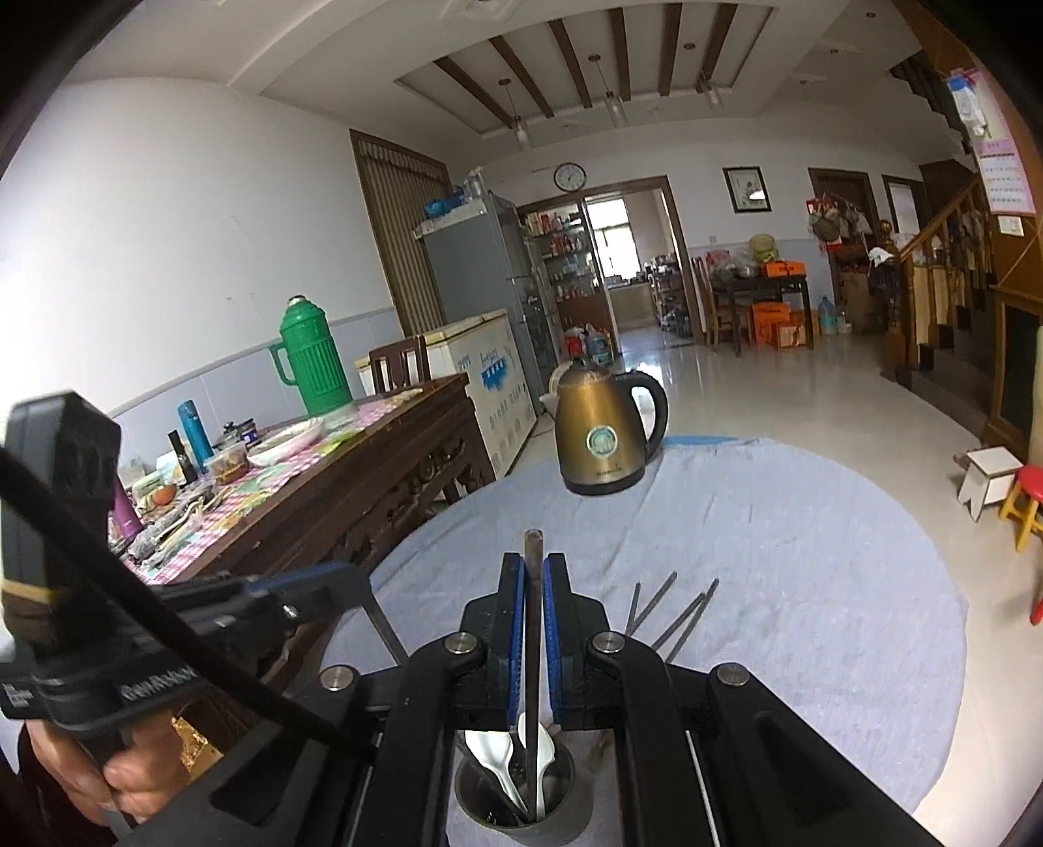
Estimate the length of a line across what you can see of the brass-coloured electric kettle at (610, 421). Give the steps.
True span: about 20.2 cm
Edges: (605, 493), (614, 374)
Span in pixels = sqrt((614 - 605)^2 + (493 - 374)^2) = 119 px
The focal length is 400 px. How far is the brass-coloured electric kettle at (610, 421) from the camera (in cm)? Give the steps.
Depth = focal length * true span / span in pixels = 400 * 20.2 / 119 = 67.9 cm
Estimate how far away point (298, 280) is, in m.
1.619
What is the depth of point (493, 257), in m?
2.680
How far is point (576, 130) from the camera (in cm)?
318.5
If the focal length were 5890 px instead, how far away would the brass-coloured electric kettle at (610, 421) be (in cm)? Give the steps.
Depth = focal length * true span / span in pixels = 5890 * 20.2 / 119 = 999.8 cm
